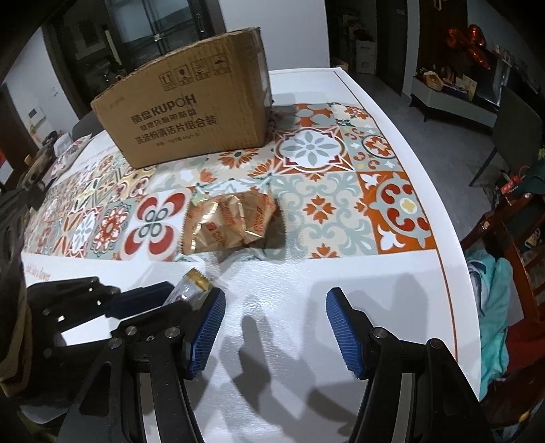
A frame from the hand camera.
The camera depth at the spot at pixel [425, 166] is 115.7 centimetres.
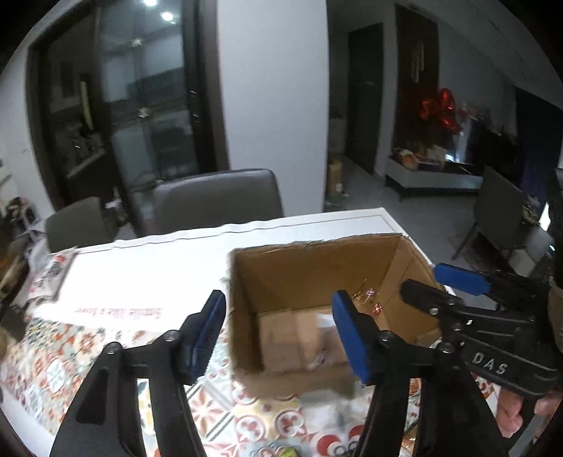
The camera depth at the spot at pixel [274, 55] is 83.6 centimetres.
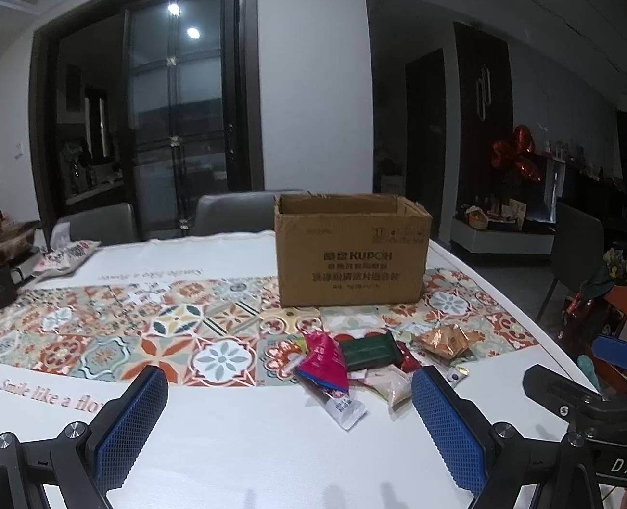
The camera depth at the spot at pixel [471, 235] is 224.9 centimetres.
